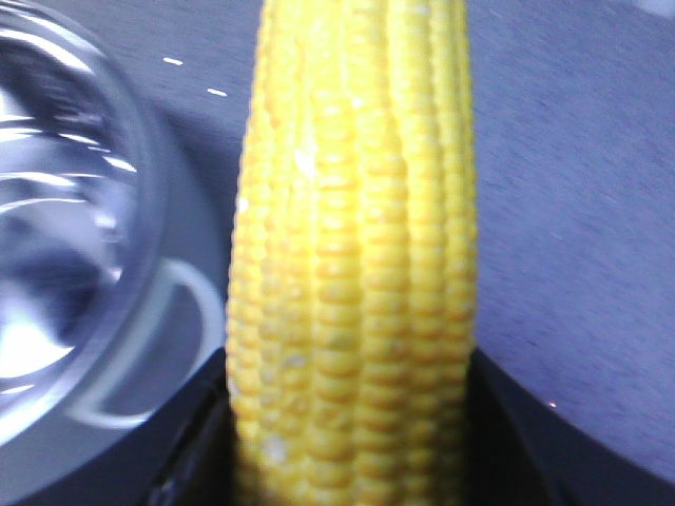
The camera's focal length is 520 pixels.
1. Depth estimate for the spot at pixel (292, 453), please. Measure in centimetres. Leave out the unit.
8.7
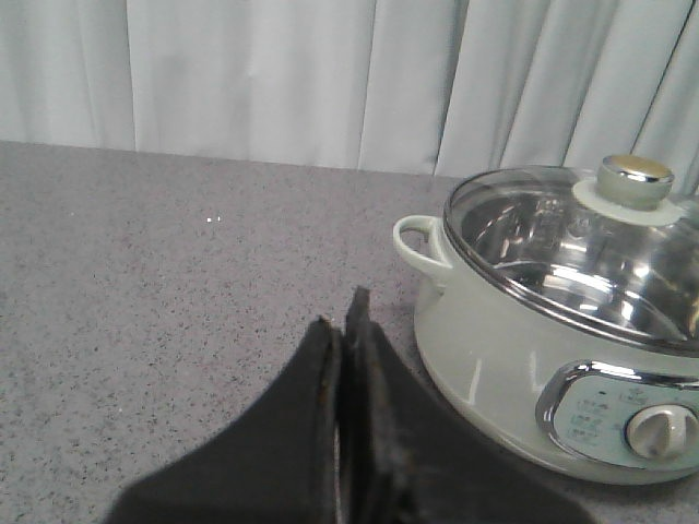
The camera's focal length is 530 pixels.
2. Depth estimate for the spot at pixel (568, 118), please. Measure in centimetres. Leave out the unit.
77.3
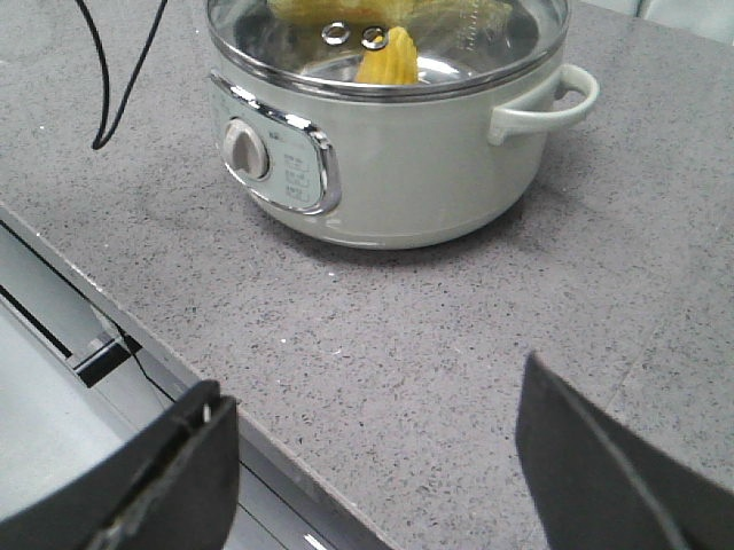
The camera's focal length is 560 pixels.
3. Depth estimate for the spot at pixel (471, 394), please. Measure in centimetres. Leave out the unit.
33.4
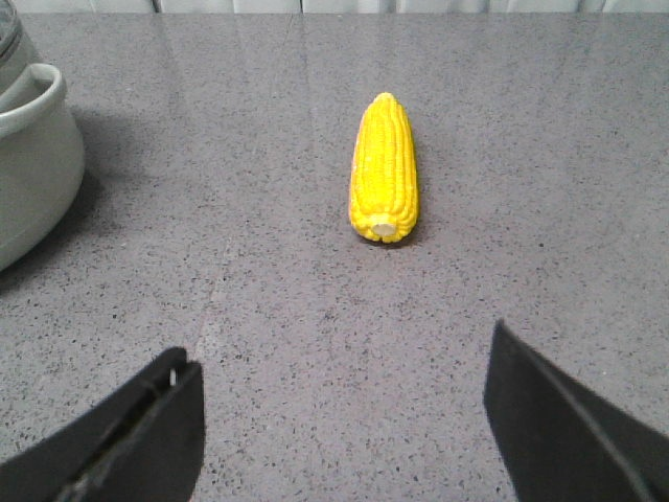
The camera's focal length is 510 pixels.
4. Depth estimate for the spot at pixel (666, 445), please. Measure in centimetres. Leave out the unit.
7.3
